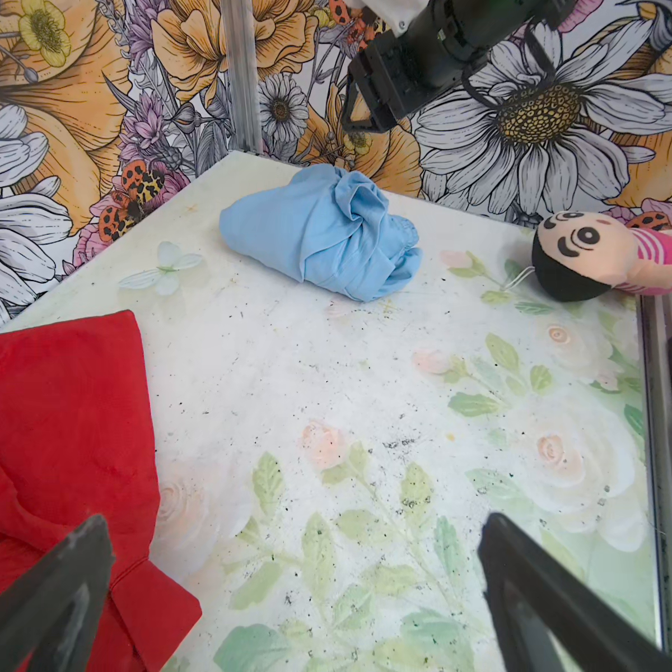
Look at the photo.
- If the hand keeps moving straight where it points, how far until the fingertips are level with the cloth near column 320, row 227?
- 418 mm
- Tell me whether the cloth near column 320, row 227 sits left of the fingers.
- Nope
